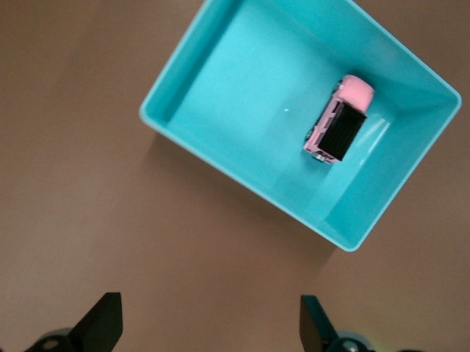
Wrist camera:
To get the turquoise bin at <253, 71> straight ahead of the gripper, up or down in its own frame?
up

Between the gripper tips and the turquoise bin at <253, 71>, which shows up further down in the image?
the gripper tips

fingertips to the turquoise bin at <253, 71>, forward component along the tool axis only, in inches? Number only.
12

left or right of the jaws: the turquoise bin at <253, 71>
right

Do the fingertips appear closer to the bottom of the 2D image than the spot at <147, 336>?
no

